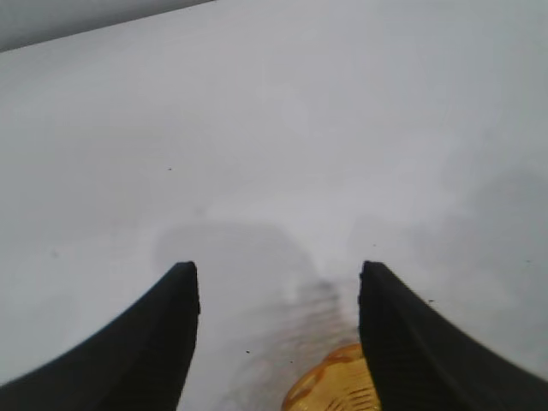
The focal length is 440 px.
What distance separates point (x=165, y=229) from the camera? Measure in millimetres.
270 mm.
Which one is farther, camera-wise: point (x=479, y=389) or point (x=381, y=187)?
Point (x=381, y=187).
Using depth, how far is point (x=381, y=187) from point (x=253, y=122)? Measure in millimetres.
92 mm.
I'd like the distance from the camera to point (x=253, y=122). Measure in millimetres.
288 mm.
